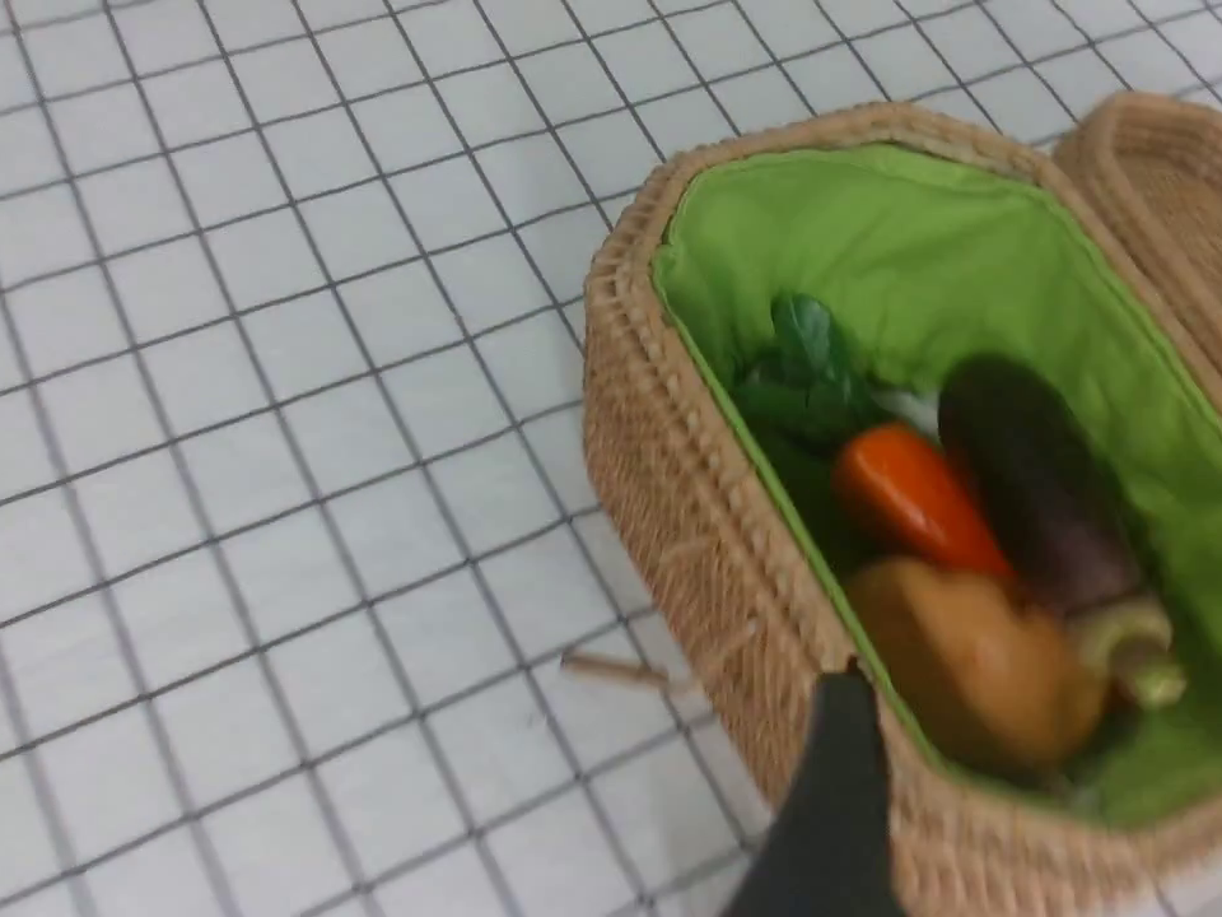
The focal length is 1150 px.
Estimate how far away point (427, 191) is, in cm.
53.7
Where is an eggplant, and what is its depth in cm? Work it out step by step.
Pixel: (1039, 479)
Edges: (970, 358), (1165, 704)
Apparent span = √((1165 - 970)² + (704 - 358)²) = 397 px
True span ≈ 14.0 cm
Depth = focal length × true span / apparent span = 1150 × 14.0 / 397 = 40.6 cm
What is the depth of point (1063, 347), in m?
0.41
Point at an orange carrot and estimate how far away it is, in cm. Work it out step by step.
Pixel: (896, 485)
Edges: (854, 439), (990, 576)
Apparent span = √((990 - 854)² + (576 - 439)²) = 193 px
True span ≈ 7.2 cm
Depth = focal length × true span / apparent span = 1150 × 7.2 / 193 = 42.9 cm
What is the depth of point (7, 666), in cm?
41.4
